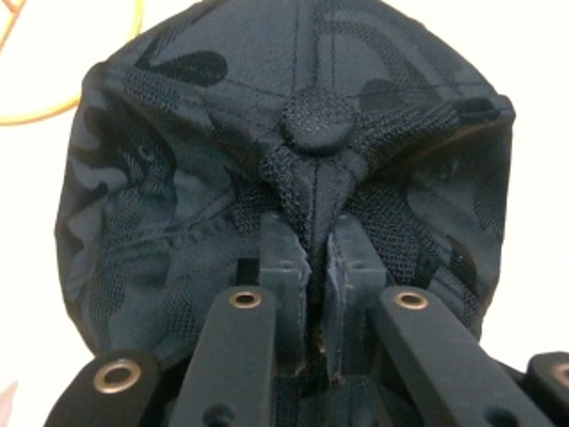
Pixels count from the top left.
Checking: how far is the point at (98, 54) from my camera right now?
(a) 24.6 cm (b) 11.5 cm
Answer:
a
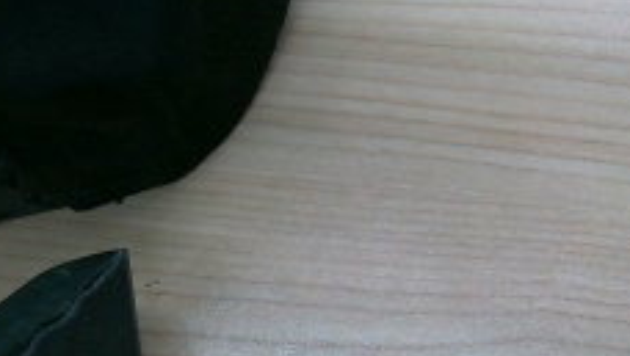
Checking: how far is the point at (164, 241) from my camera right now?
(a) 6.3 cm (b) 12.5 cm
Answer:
b
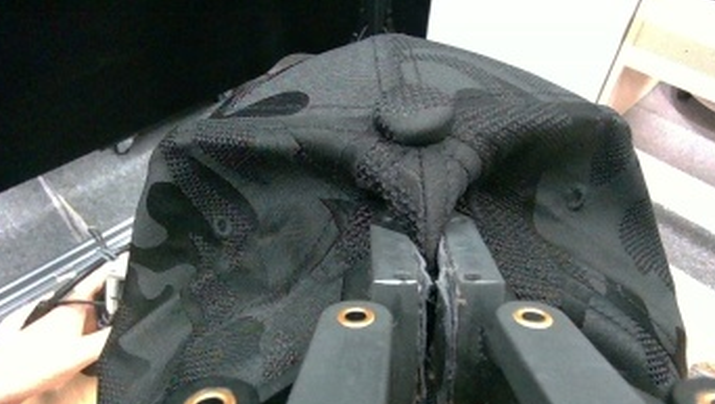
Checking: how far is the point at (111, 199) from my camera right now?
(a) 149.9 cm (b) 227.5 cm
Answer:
a
